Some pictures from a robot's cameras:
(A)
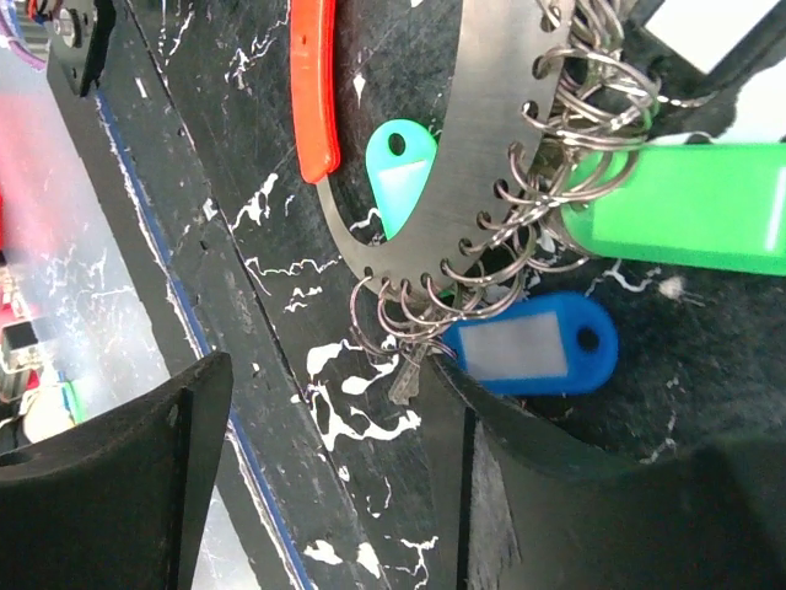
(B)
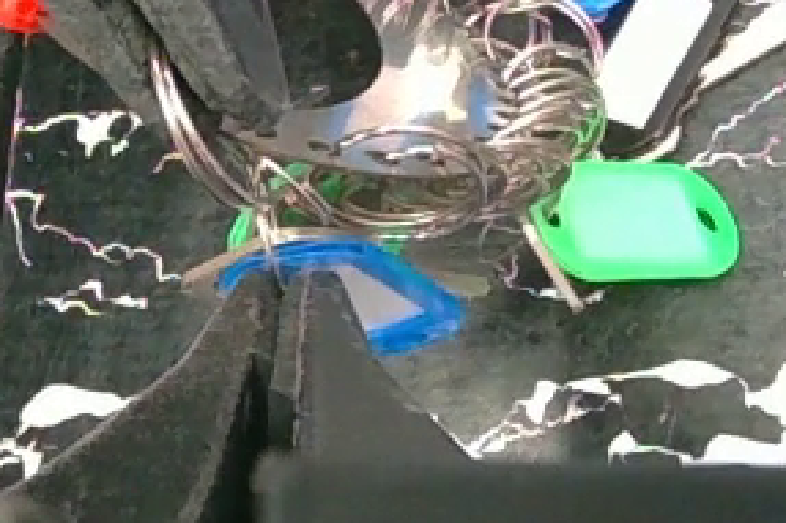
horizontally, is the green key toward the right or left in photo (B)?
right
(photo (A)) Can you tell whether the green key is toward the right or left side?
right
